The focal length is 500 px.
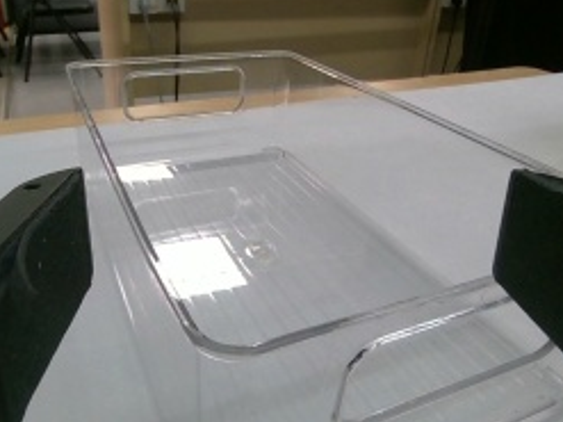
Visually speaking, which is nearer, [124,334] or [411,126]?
[124,334]

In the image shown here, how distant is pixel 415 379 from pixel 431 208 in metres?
0.15

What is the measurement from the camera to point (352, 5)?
1.52m

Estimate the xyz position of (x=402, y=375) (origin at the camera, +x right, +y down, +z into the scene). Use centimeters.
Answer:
(4.9, 6.8, 21.2)

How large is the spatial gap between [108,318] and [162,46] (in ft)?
4.04

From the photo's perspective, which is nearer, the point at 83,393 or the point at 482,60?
the point at 83,393

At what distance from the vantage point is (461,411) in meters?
0.20

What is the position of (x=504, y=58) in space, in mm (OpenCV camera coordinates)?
(474, -327, 1078)

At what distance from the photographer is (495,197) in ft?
1.12

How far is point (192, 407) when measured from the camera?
18.0cm

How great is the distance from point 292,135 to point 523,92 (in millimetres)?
338

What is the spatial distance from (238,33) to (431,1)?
25.94 inches

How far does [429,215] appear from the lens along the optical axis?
33.0cm

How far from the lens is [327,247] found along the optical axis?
0.29m

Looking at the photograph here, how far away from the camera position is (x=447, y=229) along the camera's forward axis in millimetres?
317

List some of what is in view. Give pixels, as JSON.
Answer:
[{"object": "empty tray", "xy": [295, 329]}]

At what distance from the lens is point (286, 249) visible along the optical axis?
0.29 meters

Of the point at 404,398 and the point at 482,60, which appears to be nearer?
the point at 404,398
